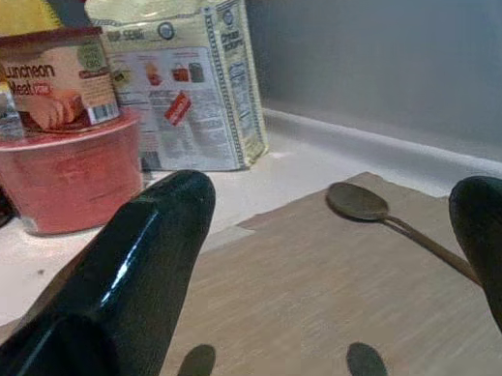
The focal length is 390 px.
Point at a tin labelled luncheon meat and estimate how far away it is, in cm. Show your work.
Position in the image: (54, 70)
Endpoints: (44, 31), (66, 132)
Span in pixels = √((66 − 44)² + (132 − 31)²) = 103 px
True span ≈ 7.8 cm
Distance = focal length × true span / span in pixels = 390 × 7.8 / 103 = 29.5 cm
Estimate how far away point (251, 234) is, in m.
0.305
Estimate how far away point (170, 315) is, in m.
0.078
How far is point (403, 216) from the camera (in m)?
0.312
